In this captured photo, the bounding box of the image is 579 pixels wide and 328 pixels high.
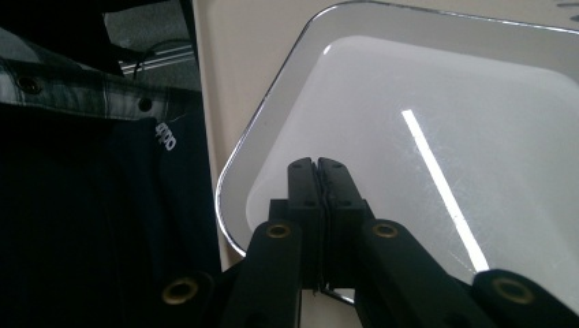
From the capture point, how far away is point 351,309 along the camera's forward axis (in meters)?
0.11

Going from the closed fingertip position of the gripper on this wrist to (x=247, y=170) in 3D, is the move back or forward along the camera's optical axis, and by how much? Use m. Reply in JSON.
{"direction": "forward", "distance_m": 0.029}

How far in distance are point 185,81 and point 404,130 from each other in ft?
3.97

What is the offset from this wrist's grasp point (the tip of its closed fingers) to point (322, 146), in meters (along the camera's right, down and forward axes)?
(0.008, -0.015, 0.037)

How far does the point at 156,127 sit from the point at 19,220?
0.12m

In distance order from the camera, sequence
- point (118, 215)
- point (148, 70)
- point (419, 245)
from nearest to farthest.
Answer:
point (419, 245), point (118, 215), point (148, 70)

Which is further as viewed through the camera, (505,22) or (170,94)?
(170,94)

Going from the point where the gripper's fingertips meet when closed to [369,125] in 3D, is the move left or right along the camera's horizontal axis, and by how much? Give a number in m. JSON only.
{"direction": "right", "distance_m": 0.032}

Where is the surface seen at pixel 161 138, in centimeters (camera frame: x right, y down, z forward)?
(-10.9, -2.2, 25.5)

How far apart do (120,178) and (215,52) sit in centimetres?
11.9

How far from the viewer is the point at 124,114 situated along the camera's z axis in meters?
0.26

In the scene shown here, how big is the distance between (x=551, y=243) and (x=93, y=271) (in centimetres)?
22.2

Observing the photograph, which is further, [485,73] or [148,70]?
[148,70]

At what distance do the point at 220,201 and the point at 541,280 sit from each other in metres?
0.13

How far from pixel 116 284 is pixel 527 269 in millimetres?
203

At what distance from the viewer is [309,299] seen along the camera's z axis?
11.8 centimetres

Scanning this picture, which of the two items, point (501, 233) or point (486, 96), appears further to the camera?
point (486, 96)

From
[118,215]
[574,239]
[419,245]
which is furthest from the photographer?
[118,215]

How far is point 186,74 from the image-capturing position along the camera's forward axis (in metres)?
1.23

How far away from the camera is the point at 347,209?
0.08m

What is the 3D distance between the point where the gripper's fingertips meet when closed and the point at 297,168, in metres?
0.02

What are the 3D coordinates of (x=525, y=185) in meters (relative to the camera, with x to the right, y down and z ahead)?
(0.102, 0.009, 0.127)

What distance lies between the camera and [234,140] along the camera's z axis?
0.512ft

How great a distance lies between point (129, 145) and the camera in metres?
0.24

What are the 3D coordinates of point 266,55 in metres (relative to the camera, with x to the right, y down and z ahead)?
(-0.014, -0.067, 0.184)

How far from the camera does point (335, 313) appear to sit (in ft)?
0.37

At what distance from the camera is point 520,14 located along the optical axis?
0.565 feet
